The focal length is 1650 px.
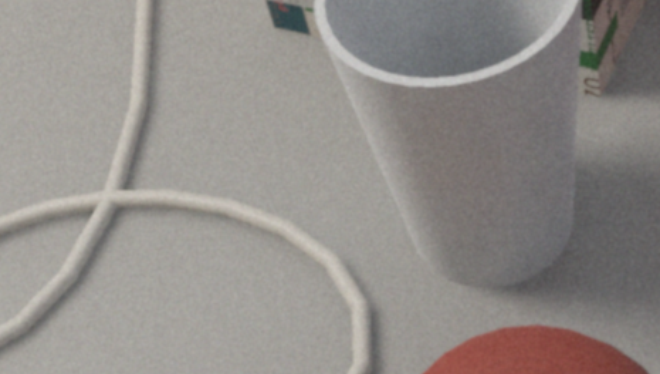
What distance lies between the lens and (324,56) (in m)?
0.62

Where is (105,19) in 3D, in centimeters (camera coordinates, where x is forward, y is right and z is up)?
(65.3, -8.9, 6.7)

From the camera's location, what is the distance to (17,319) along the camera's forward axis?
1.833 feet

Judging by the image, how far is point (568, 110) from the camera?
1.594 feet

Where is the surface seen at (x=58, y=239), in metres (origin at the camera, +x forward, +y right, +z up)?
(0.586, -0.097, -0.019)

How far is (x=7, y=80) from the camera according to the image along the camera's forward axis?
0.64 m

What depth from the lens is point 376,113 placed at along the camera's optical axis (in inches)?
18.54

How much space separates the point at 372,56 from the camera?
0.51 m

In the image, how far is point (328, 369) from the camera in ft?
1.74

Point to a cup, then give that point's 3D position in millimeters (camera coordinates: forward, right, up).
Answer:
(483, 128), at (464, 43, 16)

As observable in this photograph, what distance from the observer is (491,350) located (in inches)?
17.18
